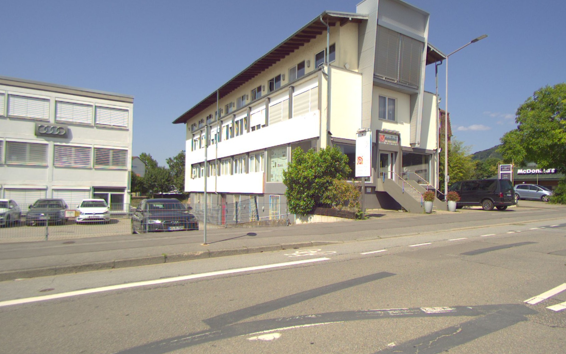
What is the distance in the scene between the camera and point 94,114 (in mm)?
25508

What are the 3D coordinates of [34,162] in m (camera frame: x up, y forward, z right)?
(0.94, 23.59, -17.11)

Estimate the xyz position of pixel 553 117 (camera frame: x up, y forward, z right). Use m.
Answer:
(5.20, 30.04, 24.83)

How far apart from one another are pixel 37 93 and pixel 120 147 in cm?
618

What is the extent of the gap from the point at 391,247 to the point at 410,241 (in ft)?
3.59

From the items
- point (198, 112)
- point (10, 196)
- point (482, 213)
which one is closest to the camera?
point (482, 213)

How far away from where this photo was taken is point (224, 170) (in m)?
33.6

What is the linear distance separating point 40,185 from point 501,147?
1666 inches

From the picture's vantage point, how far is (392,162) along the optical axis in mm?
23154

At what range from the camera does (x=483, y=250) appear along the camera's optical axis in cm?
762

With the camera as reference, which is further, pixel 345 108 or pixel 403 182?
pixel 403 182

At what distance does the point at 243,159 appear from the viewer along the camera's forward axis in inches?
1189

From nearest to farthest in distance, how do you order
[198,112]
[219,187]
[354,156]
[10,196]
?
[354,156]
[10,196]
[219,187]
[198,112]

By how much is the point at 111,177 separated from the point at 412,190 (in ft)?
72.0

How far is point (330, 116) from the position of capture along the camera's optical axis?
2005 centimetres

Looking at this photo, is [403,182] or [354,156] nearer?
[354,156]

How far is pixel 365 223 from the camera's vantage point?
13.2 metres

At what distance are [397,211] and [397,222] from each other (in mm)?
4539

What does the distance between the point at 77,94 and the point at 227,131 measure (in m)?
12.6

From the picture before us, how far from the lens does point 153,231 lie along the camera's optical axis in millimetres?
10404

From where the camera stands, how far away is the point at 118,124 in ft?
86.5

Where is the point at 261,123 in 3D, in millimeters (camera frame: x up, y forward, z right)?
(4489, 29665, -1842)

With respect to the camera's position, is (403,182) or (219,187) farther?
(219,187)
